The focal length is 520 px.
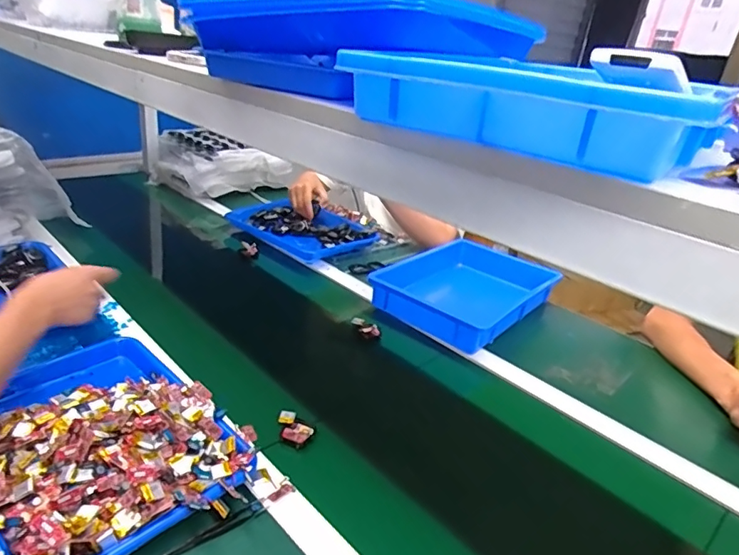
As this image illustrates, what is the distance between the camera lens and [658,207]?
0.868ft

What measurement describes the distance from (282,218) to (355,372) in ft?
1.725

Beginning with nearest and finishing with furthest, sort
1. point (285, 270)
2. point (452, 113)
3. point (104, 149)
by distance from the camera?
point (452, 113)
point (285, 270)
point (104, 149)

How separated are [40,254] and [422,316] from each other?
72.8 cm

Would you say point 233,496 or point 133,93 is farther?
point 133,93

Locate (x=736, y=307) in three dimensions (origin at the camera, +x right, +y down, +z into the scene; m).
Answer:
(0.170, 0.014, 0.252)

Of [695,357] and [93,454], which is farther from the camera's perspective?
[695,357]

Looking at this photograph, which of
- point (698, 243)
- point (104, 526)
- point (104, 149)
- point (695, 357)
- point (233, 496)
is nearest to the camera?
point (698, 243)

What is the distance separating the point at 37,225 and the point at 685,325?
1325 mm

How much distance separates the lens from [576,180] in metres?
0.287

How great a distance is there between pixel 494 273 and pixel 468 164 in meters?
0.890

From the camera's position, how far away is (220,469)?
0.540 meters

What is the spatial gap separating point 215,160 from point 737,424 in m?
1.224

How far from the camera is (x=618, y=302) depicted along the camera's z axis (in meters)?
2.313

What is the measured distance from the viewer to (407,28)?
18.40 inches

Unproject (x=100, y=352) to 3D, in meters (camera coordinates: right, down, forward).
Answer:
(-0.381, 0.105, 0.709)

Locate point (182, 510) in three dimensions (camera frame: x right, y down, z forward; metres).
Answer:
(-0.182, 0.225, 0.491)

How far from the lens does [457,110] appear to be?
1.018ft

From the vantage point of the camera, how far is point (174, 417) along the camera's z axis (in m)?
0.581

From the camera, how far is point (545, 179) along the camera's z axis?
298 mm

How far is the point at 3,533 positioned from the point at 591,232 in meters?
0.538

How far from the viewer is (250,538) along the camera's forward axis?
0.532 meters

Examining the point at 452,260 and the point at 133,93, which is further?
the point at 452,260
